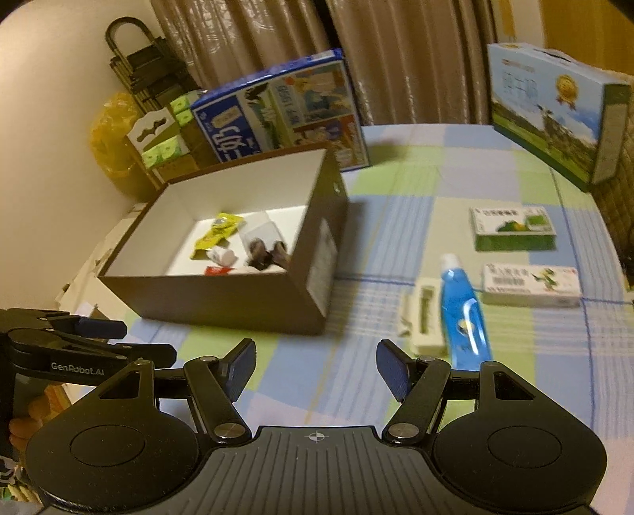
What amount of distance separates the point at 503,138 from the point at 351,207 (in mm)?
385

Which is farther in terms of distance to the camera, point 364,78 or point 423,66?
point 364,78

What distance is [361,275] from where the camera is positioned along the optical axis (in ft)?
1.266

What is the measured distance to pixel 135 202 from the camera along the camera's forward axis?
5.313 ft

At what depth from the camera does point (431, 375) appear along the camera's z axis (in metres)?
0.081

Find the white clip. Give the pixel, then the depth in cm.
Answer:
[426,317], 29.0 cm

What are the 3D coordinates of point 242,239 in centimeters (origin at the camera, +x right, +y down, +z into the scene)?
(-12.9, -5.9, 50.3)

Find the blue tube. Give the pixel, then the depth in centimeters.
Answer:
(462,313), 29.3 centimeters

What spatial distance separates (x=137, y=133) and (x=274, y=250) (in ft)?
4.692

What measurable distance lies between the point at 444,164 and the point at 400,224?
7.20 inches

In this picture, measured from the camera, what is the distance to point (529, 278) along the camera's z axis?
10.75 inches

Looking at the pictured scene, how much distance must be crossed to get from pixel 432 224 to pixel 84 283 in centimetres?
163.7

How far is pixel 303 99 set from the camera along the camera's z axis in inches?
17.25

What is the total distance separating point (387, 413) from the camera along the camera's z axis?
262mm

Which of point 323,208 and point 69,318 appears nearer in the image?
point 69,318

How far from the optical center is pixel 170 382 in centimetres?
8.0

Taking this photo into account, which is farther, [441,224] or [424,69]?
[424,69]

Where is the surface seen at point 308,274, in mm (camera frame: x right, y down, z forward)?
(-8, 1, 303)

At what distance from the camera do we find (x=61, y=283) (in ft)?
4.077
